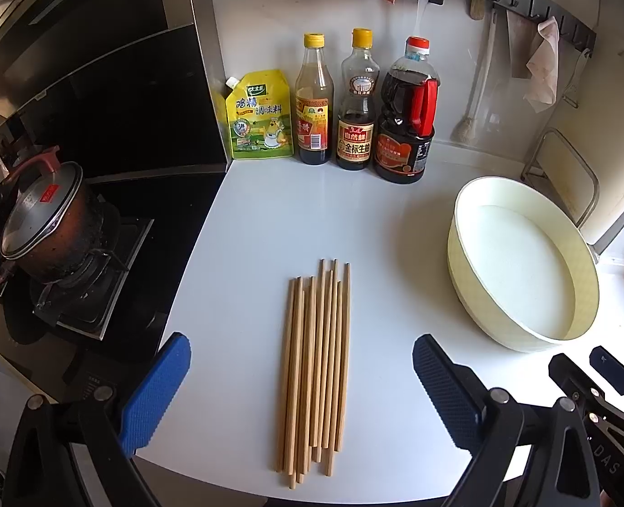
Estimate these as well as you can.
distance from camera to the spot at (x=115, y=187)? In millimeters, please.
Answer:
514 mm
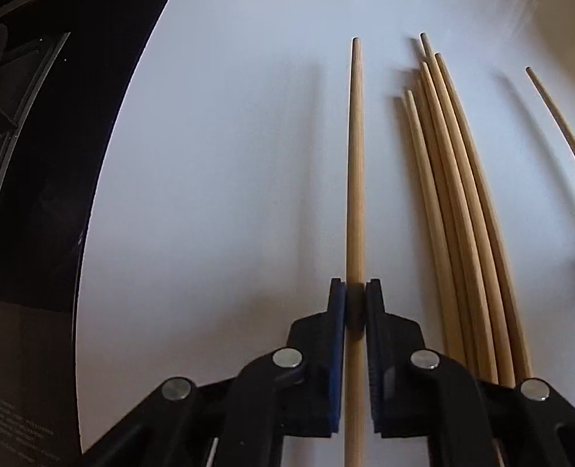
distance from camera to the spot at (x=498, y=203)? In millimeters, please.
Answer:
155 mm
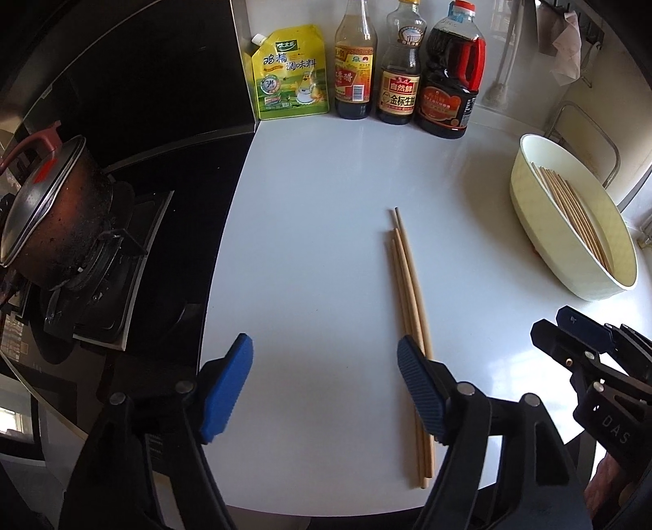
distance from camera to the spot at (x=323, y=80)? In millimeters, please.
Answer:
337 mm
